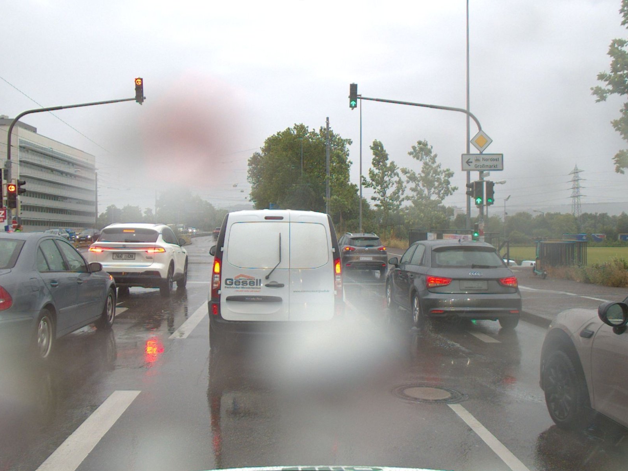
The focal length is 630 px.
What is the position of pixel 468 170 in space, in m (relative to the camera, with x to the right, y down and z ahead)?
(5.63, -2.28, 23.24)

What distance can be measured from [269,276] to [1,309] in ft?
9.62

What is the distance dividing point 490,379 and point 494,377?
8 cm

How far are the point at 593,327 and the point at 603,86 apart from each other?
14533 mm

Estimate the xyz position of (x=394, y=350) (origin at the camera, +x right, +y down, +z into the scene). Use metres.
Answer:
(0.98, 1.34, 7.78)

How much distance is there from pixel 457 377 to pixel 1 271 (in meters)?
6.59

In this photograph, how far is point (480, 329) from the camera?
981 centimetres

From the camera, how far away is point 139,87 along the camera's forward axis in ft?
73.3

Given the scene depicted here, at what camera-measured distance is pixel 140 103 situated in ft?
73.2

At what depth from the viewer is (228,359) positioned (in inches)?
294

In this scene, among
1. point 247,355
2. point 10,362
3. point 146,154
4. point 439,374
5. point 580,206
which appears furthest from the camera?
point 580,206

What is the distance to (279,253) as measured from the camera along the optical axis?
7.59 m

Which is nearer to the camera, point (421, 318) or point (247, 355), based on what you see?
point (247, 355)

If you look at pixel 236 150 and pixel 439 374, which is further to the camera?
pixel 439 374

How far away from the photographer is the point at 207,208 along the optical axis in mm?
7578

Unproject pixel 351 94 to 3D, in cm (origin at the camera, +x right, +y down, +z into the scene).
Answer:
(135, -486, 2298)

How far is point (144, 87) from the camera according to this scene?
22475 mm

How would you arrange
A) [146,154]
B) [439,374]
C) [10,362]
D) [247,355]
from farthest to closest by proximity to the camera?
[146,154]
[439,374]
[247,355]
[10,362]

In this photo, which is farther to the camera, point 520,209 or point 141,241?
point 520,209

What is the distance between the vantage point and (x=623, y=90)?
1745 cm

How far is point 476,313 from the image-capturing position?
9.76 meters

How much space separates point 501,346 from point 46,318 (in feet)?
21.3

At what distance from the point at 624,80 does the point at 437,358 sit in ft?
36.9
